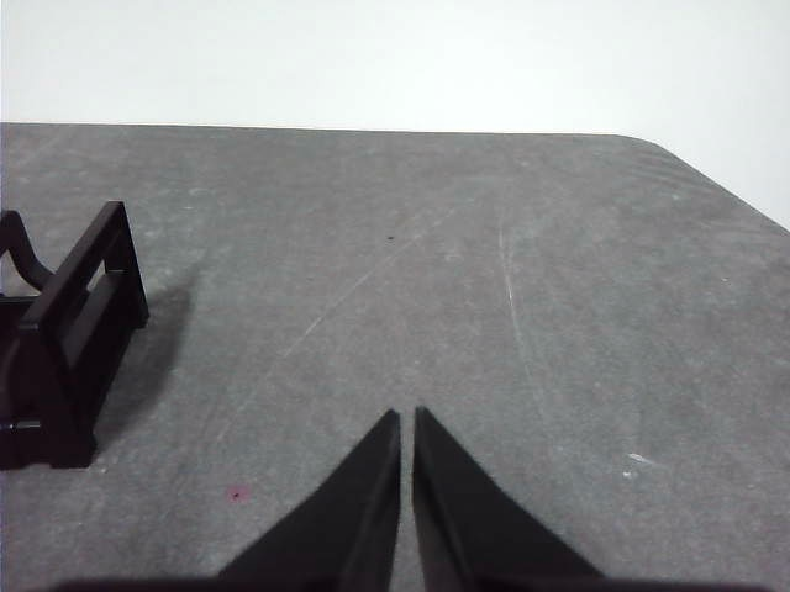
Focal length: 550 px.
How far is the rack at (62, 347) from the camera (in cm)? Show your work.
Physical span ≈ 10.1 cm
Opposite edges: (74, 246), (74, 468)
Apparent span = 468 - 246 = 222 px
Depth = focal length × physical span / apparent span = 550 × 10.1 / 222 = 25.0 cm
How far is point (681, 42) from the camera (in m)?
0.66
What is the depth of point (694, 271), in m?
0.44
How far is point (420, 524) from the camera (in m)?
0.11
